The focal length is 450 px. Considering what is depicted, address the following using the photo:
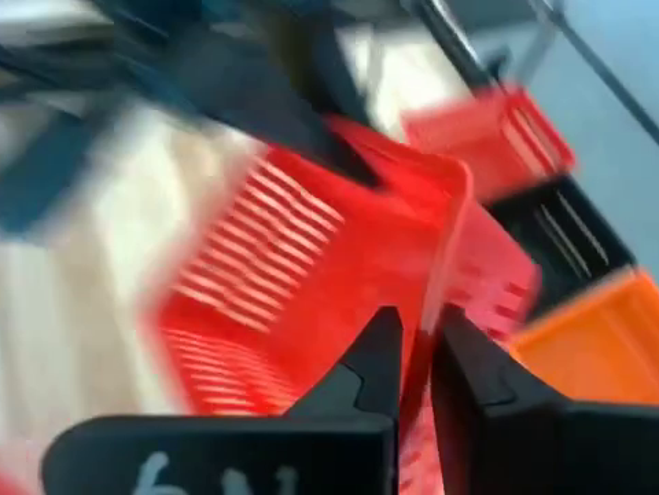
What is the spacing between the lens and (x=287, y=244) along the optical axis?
18.1 cm

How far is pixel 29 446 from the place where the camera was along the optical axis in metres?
0.380

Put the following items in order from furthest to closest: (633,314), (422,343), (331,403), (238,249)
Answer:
(633,314), (238,249), (422,343), (331,403)

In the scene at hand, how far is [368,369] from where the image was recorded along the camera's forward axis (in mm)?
71

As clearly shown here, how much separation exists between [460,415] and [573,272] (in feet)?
1.281

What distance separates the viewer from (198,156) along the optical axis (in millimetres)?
504

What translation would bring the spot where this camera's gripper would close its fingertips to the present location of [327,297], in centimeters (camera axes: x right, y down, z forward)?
(-2.0, 0.1, 6.8)

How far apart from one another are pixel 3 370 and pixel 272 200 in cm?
37.3

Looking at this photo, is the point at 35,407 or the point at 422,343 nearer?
the point at 422,343

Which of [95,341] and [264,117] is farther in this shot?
[95,341]

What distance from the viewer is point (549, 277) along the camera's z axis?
1.307ft

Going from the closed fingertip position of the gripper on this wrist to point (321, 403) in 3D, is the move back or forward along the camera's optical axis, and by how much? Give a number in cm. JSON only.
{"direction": "back", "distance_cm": 4.7}

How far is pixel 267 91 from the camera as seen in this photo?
130 millimetres

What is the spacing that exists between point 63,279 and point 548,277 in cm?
46.1

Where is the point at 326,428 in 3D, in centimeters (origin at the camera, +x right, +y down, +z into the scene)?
(0.0, 1.4, 3.5)

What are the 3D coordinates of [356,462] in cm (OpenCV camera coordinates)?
(0.2, 1.7, 3.6)

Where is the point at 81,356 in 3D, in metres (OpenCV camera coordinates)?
(-0.221, 0.098, 0.412)

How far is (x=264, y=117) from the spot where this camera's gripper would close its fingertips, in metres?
0.072

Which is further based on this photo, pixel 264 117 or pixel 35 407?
pixel 35 407

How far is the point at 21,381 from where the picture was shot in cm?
40.5

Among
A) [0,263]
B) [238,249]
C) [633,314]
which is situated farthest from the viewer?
[0,263]

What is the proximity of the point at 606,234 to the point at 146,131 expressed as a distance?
1.646ft

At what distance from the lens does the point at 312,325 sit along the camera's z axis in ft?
0.585

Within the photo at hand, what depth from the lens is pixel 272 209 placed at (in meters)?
0.178

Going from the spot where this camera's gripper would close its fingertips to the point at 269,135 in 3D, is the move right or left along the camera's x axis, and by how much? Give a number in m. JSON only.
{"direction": "left", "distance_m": 0.037}

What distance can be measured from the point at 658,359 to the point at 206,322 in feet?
1.281

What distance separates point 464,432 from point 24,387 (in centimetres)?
44.8
